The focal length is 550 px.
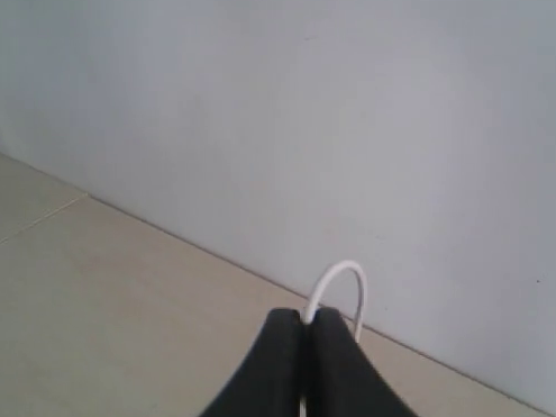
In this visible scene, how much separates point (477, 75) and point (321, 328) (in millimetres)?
398

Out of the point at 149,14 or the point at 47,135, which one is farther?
the point at 47,135

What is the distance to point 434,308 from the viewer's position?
2.014 ft

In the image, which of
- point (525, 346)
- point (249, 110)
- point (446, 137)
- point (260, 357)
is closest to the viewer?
point (260, 357)

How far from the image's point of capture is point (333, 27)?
51.3 centimetres

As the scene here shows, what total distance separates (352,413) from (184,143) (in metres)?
0.709

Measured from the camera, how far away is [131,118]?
32.04 inches

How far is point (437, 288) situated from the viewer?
59.5 centimetres

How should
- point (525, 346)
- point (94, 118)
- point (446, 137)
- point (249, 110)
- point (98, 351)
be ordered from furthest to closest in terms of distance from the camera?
point (94, 118)
point (98, 351)
point (249, 110)
point (525, 346)
point (446, 137)

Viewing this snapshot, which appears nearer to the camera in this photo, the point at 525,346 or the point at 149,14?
the point at 525,346

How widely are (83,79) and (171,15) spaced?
0.261 m

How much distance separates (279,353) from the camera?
9.6 cm

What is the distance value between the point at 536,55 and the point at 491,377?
0.363 meters

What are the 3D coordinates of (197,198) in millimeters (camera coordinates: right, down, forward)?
(-118, -15, 816)

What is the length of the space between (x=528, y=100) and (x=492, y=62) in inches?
1.63

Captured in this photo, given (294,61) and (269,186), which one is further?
(269,186)

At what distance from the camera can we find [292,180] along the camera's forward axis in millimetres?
661

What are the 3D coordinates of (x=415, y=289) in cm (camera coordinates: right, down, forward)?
(15.4, 9.1, 61.9)

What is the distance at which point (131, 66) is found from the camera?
0.751 m

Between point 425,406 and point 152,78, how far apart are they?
52.1cm

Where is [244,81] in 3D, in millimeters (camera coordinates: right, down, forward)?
(-38, -144, 627)

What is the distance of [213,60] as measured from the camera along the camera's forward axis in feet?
2.104

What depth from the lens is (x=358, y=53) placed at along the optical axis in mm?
510
